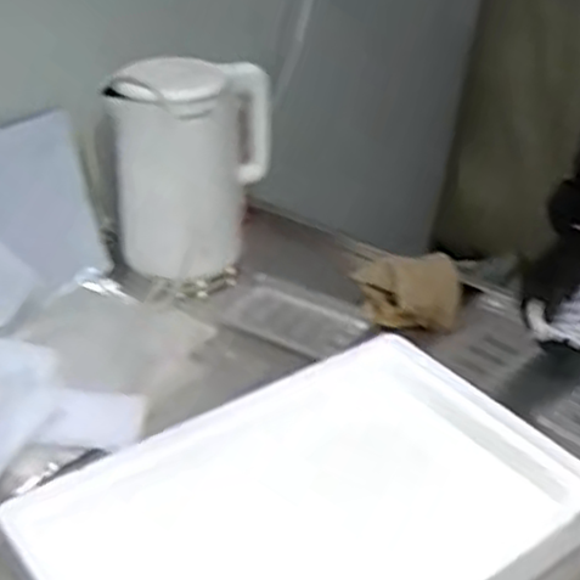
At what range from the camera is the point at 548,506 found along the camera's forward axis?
0.742 meters

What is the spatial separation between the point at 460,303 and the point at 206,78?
0.396 metres

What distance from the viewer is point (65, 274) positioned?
3.460 feet

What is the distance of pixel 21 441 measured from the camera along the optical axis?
2.633 ft

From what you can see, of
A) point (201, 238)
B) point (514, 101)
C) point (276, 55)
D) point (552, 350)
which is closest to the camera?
point (552, 350)

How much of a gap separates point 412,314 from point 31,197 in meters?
0.448

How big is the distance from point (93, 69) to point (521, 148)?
100.2 centimetres

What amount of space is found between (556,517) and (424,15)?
1.166 metres

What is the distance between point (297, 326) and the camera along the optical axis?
1.049m

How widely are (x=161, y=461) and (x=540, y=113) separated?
48.65 inches

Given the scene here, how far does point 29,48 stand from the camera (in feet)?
3.224

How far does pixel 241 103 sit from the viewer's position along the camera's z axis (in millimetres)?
1072

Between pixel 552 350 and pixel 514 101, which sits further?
pixel 514 101

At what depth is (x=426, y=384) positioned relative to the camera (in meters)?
0.856

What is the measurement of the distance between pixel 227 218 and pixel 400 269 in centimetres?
23.9

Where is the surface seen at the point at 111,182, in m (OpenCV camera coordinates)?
(-0.219, -0.130, 1.100)

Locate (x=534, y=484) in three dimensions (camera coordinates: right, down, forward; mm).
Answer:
(217, 173, 765)

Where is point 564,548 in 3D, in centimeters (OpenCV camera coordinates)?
(23.2, 21.9, 72.2)

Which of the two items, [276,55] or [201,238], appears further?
[276,55]

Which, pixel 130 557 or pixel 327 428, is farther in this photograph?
pixel 327 428

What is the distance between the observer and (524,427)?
81.5 cm

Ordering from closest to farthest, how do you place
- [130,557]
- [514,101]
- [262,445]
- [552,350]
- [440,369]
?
[130,557] → [262,445] → [440,369] → [552,350] → [514,101]

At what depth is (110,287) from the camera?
3.554 feet
